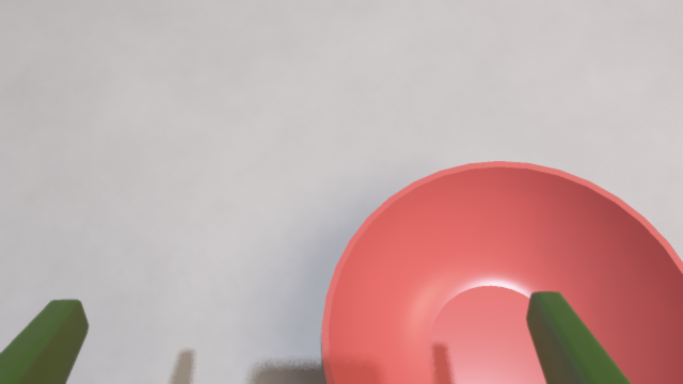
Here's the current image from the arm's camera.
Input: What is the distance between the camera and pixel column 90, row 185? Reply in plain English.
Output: Around 0.345 metres.
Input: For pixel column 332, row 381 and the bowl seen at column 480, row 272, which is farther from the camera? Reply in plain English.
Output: The bowl seen at column 480, row 272 is more distant.
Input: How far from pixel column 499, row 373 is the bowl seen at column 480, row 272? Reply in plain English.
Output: It's about 0.050 metres.
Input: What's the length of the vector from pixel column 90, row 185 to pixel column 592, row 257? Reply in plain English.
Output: ~0.284 metres
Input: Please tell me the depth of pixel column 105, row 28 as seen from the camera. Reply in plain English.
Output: Looks like 0.393 metres.
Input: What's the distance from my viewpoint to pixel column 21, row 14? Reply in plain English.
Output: 0.407 metres or so.
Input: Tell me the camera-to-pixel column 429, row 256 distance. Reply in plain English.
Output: 0.289 metres.
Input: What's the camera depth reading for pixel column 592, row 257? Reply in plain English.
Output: Approximately 0.271 metres.
